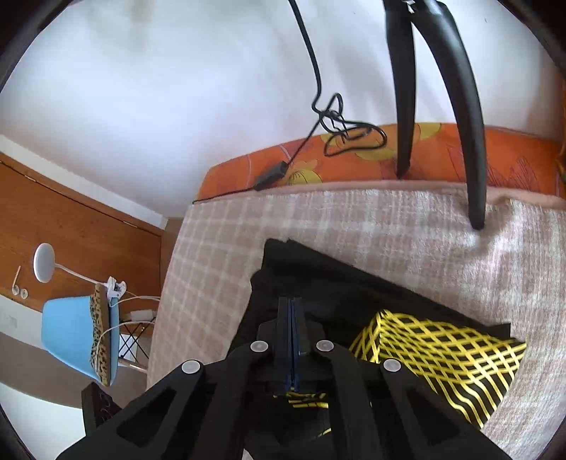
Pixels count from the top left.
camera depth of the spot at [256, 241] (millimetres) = 267
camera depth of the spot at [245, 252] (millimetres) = 275
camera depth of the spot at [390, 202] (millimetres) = 175
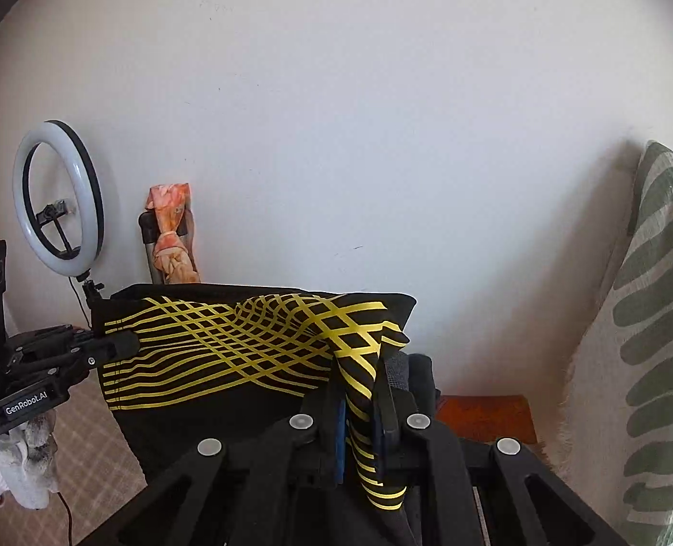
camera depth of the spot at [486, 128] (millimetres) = 230
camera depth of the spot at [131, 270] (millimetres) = 416
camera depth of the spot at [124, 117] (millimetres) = 290
